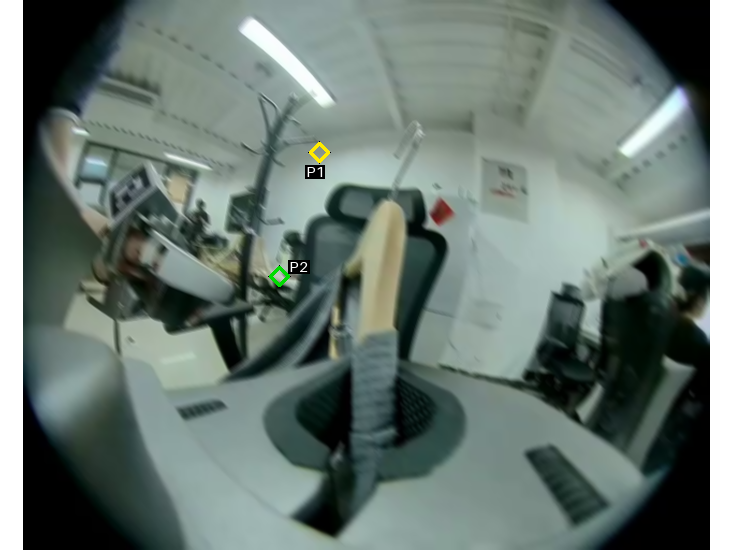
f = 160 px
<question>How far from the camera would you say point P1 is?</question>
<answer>2.06 metres</answer>
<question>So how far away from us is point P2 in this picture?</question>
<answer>0.81 metres</answer>
